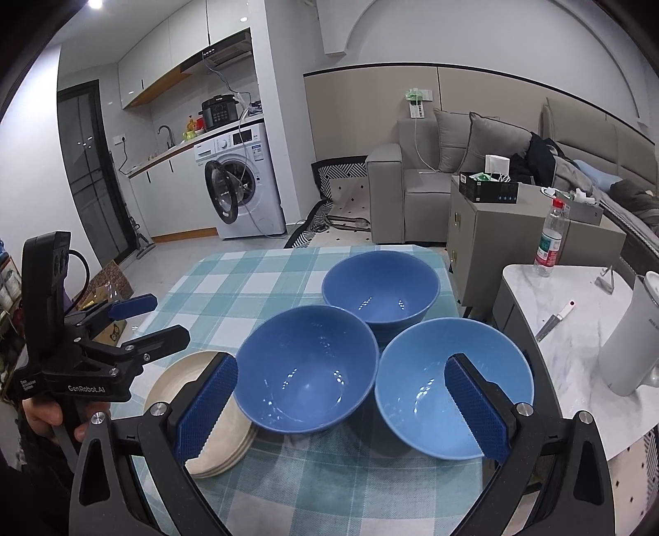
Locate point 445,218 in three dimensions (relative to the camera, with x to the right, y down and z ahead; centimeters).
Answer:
(56.5, -35.6, 124.8)

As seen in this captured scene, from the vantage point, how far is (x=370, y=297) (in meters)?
0.420

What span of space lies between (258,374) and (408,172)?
1.602 metres

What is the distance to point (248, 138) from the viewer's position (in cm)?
136.7

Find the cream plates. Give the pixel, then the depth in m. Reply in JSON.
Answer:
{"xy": [223, 445], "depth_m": 0.248}

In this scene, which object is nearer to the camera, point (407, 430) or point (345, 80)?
point (407, 430)

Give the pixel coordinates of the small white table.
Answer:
(577,371)

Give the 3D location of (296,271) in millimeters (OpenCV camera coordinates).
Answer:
(-101, -29, 567)

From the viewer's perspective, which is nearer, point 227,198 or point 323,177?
point 227,198

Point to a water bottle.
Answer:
(550, 239)

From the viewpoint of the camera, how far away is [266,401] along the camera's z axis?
27.2 cm

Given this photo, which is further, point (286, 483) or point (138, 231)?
point (138, 231)

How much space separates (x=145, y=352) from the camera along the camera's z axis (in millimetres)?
122

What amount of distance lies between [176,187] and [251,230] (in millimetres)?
921

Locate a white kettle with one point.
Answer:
[630, 342]

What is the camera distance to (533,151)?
1005mm

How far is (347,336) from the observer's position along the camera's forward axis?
30.4cm

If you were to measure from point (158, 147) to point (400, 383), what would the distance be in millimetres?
3308

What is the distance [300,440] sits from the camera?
0.863ft

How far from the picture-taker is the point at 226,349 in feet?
1.308

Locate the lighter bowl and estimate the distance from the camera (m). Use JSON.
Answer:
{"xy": [417, 386], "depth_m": 0.278}

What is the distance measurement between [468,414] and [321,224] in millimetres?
1875

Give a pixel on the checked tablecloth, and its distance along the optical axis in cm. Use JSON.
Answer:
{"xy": [231, 272], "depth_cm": 60.3}
